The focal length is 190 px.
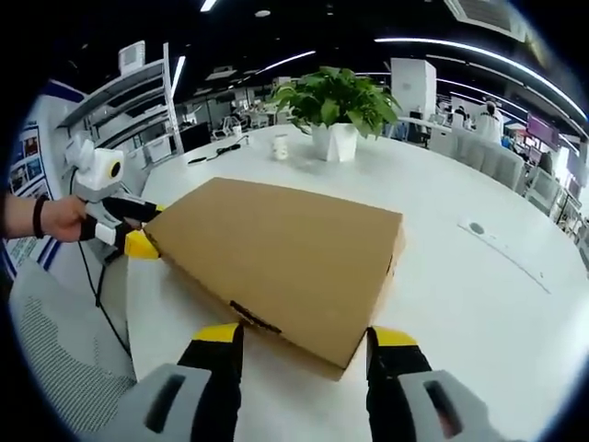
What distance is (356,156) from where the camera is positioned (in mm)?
619

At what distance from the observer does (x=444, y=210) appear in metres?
0.34

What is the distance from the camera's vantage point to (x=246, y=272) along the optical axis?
0.13 m

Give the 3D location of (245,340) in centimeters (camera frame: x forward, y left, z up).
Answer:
(17.9, 6.2, -10.9)

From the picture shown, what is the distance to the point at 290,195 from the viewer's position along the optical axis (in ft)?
0.67

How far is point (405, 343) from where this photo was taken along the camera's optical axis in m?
0.08

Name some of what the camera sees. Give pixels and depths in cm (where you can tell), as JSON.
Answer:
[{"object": "table", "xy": [479, 276]}, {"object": "paper cup", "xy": [280, 146], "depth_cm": 59.3}, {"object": "potted plant", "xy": [334, 110], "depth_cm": 38.8}, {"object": "shoe box", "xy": [285, 254], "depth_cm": 14.0}]

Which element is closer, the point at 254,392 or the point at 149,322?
the point at 254,392

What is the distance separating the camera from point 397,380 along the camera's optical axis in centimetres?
5.1

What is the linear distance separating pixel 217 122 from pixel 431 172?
21.320 ft

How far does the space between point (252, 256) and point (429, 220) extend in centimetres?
33.0

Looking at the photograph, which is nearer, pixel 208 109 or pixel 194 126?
pixel 194 126

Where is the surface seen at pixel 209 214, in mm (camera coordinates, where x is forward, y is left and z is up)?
(198, 106, 27)

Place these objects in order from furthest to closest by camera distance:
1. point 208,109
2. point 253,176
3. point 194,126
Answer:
point 208,109 > point 194,126 > point 253,176

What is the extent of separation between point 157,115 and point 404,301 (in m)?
2.43

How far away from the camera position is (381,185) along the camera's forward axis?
429 millimetres

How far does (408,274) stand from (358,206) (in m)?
0.13

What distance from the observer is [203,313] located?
20.4 cm
